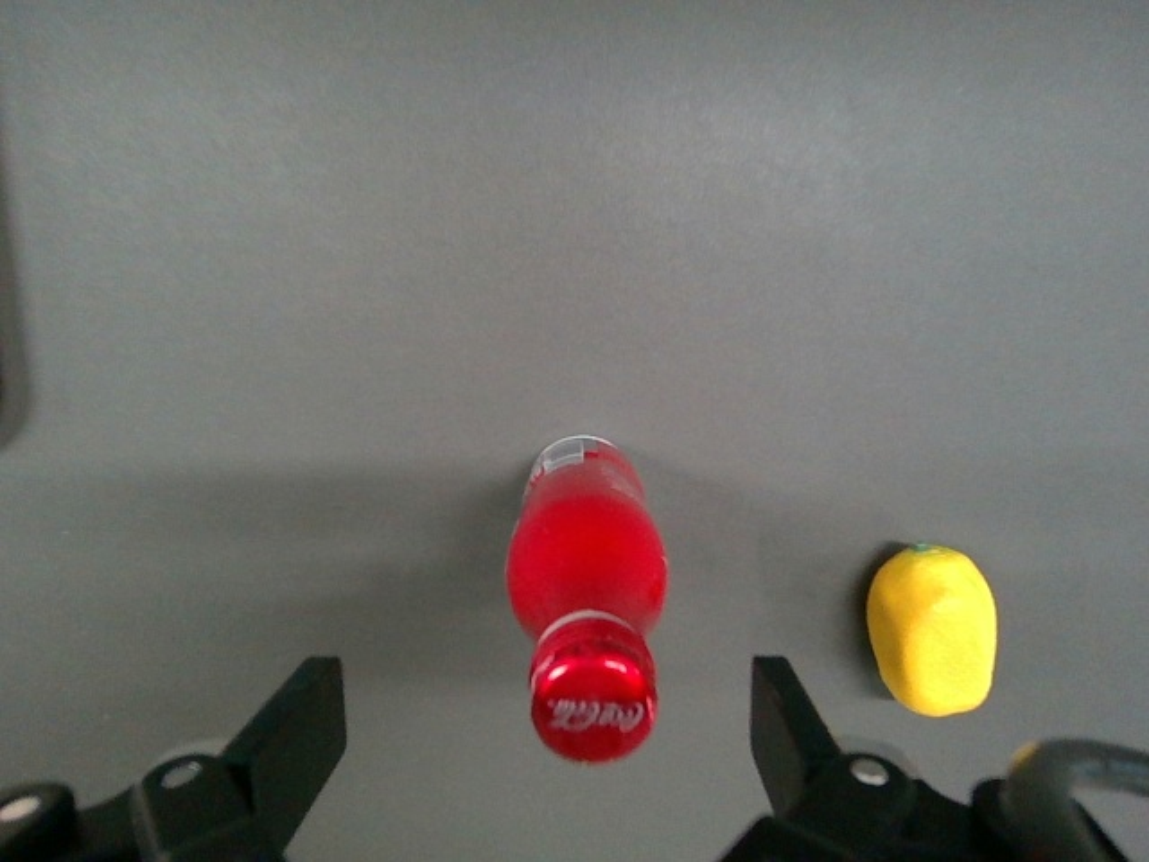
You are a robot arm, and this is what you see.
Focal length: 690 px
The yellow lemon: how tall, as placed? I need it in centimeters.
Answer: 4.2 centimeters
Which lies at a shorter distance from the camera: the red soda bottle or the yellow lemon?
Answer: the red soda bottle
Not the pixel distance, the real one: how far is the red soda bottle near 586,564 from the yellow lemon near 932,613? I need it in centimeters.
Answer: 19.6 centimeters
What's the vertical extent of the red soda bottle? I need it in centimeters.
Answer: 18.5 centimeters
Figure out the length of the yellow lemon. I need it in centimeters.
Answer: 7.6 centimeters
